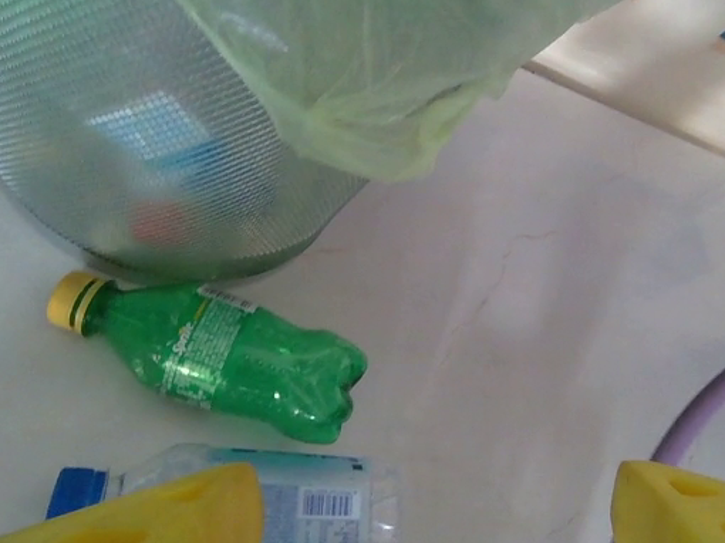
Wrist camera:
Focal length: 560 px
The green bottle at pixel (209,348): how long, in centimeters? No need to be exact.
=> 16 cm
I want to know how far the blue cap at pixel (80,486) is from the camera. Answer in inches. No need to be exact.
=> 9 in
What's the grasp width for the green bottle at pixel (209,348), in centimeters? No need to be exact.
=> 6 cm
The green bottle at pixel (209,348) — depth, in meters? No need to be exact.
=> 0.27 m
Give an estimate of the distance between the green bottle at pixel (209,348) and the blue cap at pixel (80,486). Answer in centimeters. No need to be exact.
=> 8 cm
